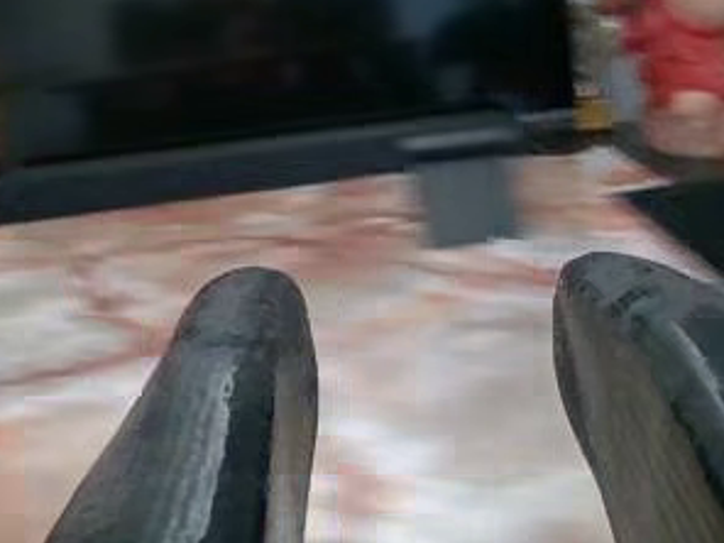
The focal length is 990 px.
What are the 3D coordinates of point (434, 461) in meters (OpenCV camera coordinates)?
(0.027, 0.070, 0.382)

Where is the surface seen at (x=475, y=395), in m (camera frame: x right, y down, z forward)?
(0.048, 0.051, 0.428)

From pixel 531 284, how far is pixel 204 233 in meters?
0.299

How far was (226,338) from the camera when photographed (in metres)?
0.079

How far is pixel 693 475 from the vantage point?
2.70 inches

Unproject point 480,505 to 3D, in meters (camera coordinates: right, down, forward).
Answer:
(0.040, 0.079, 0.350)

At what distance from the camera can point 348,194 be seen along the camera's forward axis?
0.794 meters

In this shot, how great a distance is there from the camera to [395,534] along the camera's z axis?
1.119 feet

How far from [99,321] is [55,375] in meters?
0.076

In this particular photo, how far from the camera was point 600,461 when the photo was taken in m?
0.098

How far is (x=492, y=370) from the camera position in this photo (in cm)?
45.0

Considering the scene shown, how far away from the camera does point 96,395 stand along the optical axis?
0.481 meters

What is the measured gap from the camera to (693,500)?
69 mm

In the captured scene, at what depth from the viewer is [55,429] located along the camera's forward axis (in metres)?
0.452
